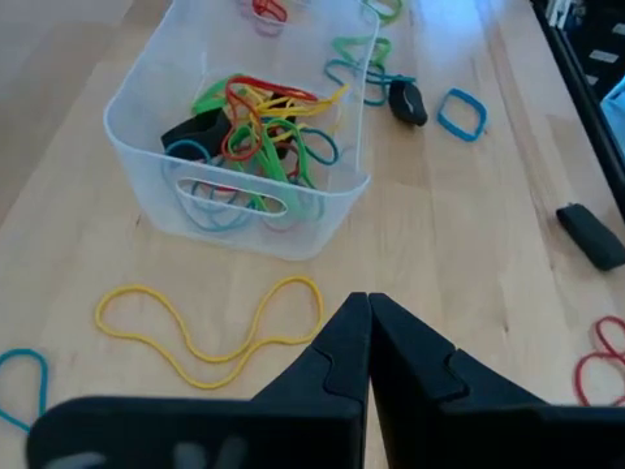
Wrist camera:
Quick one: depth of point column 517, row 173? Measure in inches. Maybe 14.7 inches.
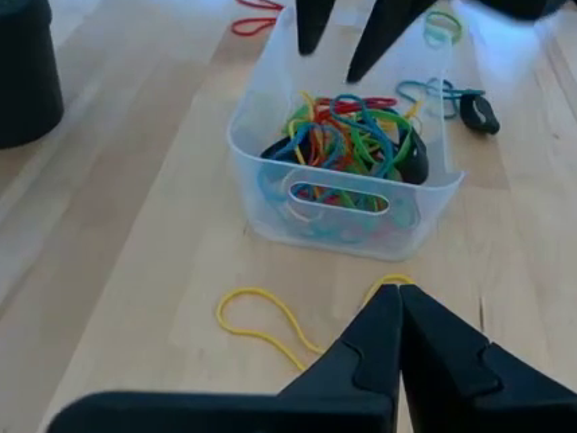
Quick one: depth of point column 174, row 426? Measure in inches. Maybe 1.4 inches.
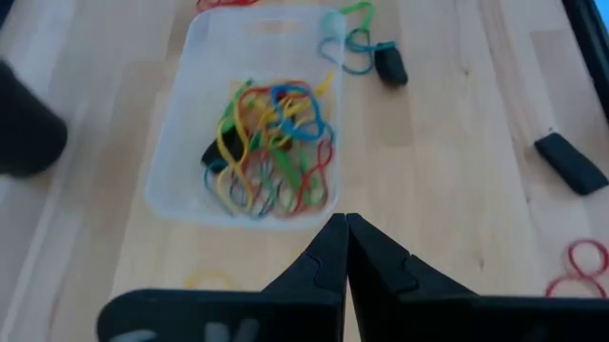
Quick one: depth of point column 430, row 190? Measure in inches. Maybe 11.2 inches.
